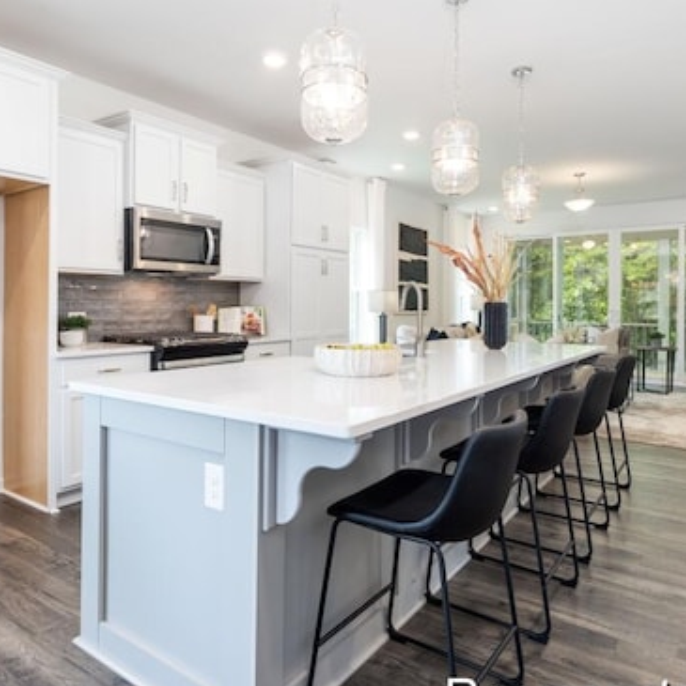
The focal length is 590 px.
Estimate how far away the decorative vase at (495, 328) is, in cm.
343.2
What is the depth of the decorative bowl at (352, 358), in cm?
211.9
